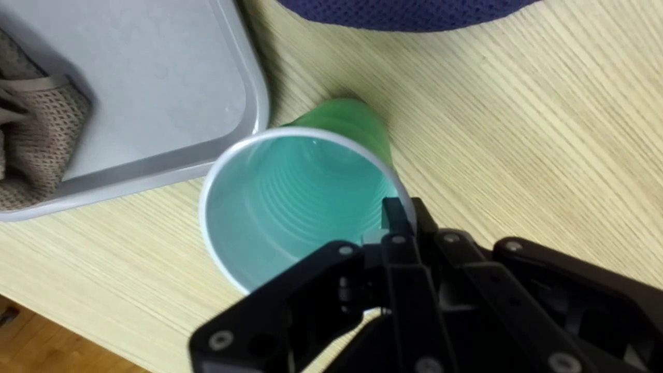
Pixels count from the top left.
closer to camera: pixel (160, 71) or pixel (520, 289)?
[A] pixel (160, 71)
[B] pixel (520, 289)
B
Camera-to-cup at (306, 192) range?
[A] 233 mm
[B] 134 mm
A
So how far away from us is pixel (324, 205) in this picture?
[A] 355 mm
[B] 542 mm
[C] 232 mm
C
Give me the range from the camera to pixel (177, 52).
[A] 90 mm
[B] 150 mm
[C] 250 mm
C
